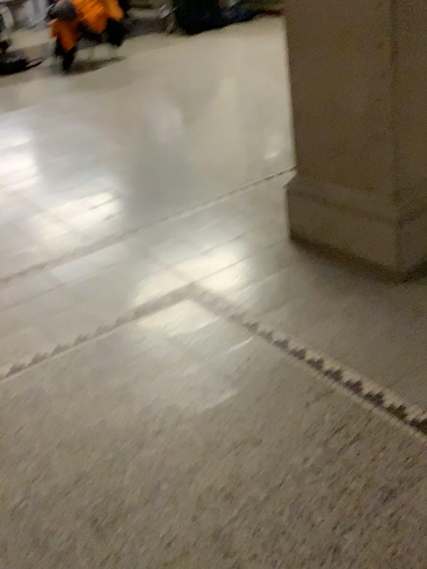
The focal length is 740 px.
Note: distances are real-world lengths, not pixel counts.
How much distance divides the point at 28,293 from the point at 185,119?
7.60 ft

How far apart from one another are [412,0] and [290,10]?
534 millimetres

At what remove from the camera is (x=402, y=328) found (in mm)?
2422

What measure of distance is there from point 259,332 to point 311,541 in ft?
2.99

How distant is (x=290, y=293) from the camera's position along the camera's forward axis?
2.72 m

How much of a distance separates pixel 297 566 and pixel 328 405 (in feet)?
1.85

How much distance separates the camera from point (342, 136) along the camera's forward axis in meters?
2.76

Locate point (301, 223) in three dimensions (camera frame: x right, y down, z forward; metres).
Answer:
(0.36, -0.25, 3.08)

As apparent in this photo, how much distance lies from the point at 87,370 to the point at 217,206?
1.35 metres

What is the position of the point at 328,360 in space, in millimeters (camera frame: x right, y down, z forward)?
(358, 234, 2323)

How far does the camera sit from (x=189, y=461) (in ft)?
6.53

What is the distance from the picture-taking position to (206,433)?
2.08 meters

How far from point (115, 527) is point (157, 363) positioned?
693mm

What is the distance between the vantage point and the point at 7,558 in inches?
69.6

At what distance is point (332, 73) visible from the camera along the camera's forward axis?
2686 millimetres

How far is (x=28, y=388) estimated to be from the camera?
2.38 m

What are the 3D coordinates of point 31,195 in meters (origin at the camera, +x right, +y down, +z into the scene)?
(-0.99, -0.48, 4.00)

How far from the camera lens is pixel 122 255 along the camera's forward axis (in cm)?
317
